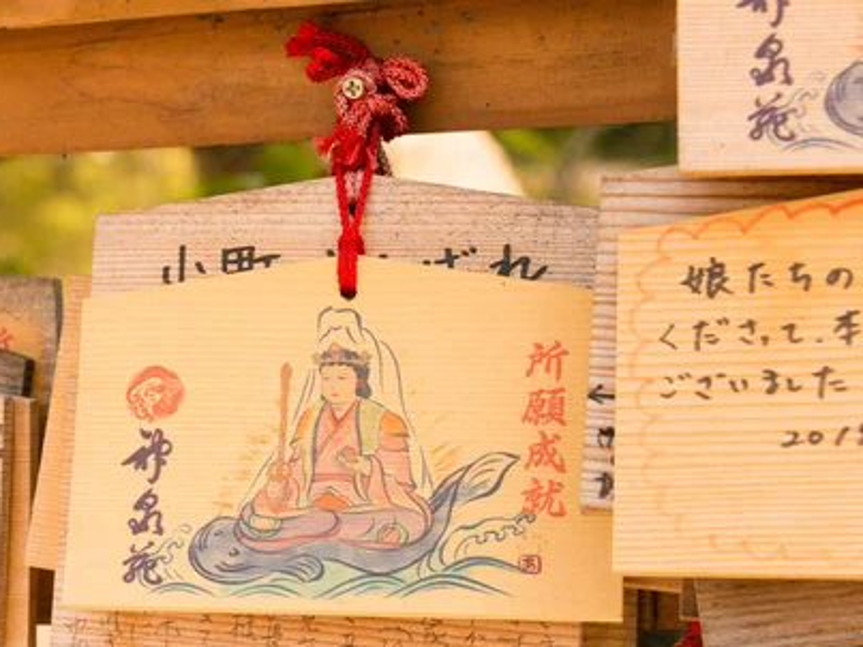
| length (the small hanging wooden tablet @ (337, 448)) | 12.6 centimeters |
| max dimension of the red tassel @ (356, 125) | 6.6 centimeters |
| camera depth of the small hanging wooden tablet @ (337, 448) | 57.1 centimeters |
